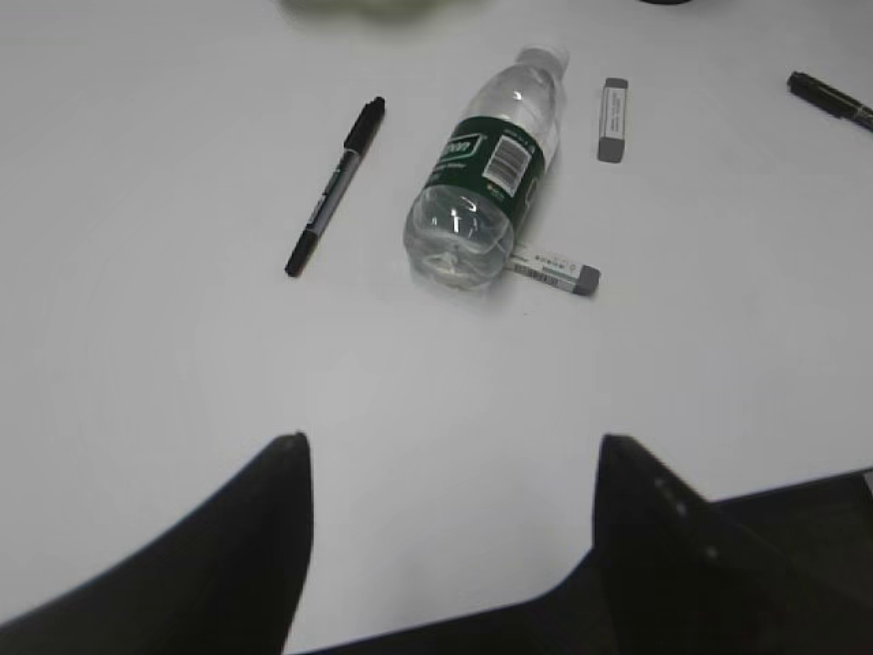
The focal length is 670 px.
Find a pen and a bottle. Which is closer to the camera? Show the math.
Pen: pixel (336, 183), depth ≈ 40.6 cm
Bottle: pixel (487, 191), depth ≈ 34.6 cm
Comparison: 34.6 < 40.6
Answer: bottle
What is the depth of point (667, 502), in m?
0.092
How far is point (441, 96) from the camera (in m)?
0.454
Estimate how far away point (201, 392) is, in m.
0.348
